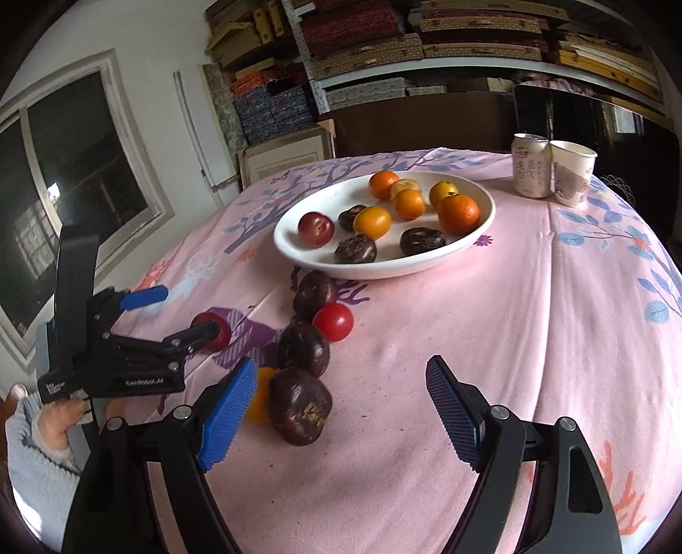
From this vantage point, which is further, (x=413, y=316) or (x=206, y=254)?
(x=206, y=254)

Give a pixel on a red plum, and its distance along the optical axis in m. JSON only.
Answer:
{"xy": [224, 333], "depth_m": 0.219}

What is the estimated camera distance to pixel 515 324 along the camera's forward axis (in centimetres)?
16.3

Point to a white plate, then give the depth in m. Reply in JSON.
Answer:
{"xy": [469, 243], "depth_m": 0.199}

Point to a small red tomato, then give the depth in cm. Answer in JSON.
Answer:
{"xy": [333, 321], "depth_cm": 19.0}

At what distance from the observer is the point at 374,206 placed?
0.890ft

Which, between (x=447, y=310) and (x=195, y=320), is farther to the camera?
(x=195, y=320)

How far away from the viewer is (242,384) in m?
0.097

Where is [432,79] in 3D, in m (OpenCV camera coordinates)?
(0.437, -1.028, 0.914)

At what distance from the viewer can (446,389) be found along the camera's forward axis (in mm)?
90

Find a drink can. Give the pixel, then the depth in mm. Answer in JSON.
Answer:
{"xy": [531, 166], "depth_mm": 265}

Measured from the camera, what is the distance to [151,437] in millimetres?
59

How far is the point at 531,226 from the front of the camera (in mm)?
245

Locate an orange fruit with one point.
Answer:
(260, 398)

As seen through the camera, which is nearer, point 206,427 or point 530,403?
point 206,427

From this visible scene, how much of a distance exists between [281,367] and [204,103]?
1.680 metres

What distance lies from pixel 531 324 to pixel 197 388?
27.6 cm

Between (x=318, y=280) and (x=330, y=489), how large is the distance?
0.158 metres

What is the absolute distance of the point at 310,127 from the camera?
115.3 centimetres

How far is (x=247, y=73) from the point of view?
1127mm

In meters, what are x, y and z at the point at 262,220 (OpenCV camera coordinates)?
(-0.146, -0.127, 0.449)

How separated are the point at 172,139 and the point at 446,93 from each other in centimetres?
139.4

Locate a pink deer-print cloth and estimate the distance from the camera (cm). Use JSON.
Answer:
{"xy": [532, 320], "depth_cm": 16.0}
